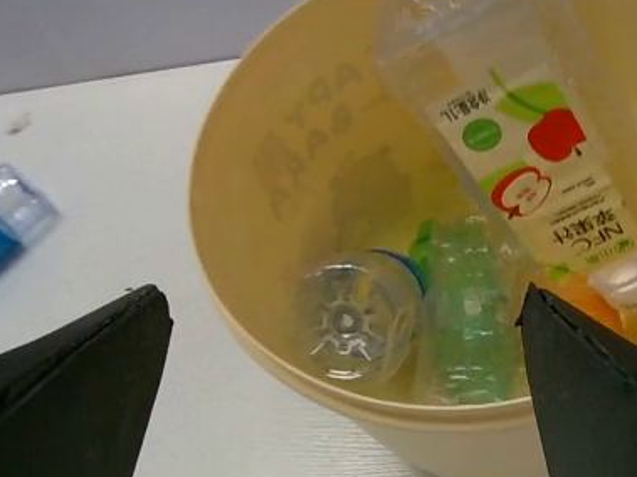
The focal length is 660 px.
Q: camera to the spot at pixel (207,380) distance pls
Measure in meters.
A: ~0.521 m
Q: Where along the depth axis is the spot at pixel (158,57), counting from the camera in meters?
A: ~0.712 m
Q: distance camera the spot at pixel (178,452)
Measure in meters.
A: ~0.499 m
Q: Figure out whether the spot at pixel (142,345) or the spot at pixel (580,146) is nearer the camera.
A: The spot at pixel (142,345)
